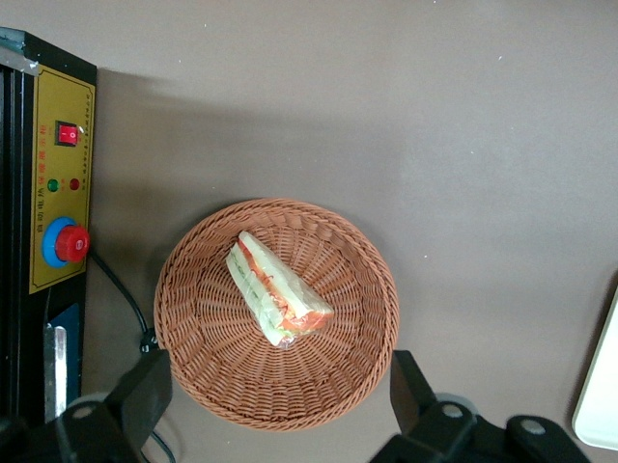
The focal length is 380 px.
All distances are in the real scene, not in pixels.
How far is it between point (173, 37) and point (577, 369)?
67.7cm

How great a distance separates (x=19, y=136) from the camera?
33.8cm

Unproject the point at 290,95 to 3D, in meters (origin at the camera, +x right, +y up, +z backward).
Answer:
(-0.026, 0.172, -0.453)

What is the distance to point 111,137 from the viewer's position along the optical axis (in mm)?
465

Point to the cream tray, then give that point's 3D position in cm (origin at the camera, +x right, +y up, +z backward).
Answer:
(601, 405), at (39.6, -23.2, -51.2)

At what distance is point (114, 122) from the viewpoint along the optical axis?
0.46 m

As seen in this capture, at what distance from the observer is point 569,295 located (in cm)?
48.8

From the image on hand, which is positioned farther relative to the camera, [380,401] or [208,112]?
[380,401]

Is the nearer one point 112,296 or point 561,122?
point 561,122

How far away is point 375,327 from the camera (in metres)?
0.46

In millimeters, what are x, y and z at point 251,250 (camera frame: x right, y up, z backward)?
(-69, -16, -429)

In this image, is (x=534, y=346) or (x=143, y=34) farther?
(x=534, y=346)

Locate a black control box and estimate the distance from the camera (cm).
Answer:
(58, 193), 40.1 cm

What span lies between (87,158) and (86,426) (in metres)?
0.43

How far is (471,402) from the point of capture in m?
0.52

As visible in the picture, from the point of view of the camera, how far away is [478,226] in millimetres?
475

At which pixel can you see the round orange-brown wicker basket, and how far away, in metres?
[213,376], 0.484 metres

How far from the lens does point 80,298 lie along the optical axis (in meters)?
0.48

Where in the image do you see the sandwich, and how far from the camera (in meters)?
(275, 289), 0.387 meters

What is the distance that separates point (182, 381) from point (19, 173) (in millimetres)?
286

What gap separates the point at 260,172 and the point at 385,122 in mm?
166
